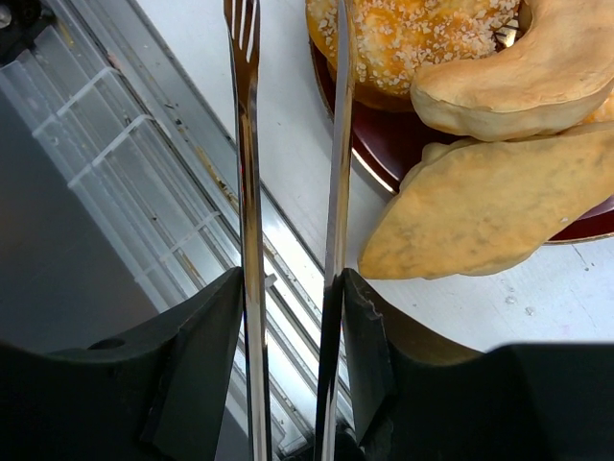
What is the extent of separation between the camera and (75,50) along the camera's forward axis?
0.31 m

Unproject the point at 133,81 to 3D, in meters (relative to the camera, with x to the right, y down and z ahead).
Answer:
(-0.144, -0.128, 0.309)

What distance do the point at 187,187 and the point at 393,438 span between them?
0.912 feet

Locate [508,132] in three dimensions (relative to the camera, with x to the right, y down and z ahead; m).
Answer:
(0.095, -0.049, 0.176)

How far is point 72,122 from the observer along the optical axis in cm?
31.7

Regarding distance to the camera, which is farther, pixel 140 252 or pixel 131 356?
pixel 140 252

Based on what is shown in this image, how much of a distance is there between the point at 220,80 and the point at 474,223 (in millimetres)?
215

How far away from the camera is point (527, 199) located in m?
0.19

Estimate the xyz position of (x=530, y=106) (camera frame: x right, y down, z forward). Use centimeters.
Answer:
(9.8, -5.7, 16.4)

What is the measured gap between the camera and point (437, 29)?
0.19 metres

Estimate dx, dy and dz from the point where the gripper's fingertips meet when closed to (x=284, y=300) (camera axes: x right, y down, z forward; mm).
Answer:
(-12, 35, 156)

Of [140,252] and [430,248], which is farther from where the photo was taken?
[140,252]

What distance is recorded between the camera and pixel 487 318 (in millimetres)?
277

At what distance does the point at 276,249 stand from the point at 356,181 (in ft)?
0.27

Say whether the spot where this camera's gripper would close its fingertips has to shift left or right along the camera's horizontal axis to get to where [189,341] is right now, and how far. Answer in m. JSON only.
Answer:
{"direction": "left", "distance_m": 0.020}

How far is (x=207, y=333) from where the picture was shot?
0.10 m

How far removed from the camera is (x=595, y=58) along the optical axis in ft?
0.55

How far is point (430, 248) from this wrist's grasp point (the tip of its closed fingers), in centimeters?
10.0

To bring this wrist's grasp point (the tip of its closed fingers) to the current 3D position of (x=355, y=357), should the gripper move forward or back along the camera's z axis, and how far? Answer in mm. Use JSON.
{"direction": "back", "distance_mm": 44}

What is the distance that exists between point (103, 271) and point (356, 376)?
292 mm

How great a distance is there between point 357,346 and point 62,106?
34.0cm

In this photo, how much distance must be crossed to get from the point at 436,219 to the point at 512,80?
0.08 meters

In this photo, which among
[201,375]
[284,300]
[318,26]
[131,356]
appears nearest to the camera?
[131,356]

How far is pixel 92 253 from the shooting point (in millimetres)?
324

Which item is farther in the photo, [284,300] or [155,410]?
[284,300]

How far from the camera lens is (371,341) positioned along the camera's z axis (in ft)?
0.27

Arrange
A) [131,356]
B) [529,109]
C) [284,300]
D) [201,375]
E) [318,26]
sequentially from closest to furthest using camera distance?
1. [131,356]
2. [201,375]
3. [529,109]
4. [318,26]
5. [284,300]
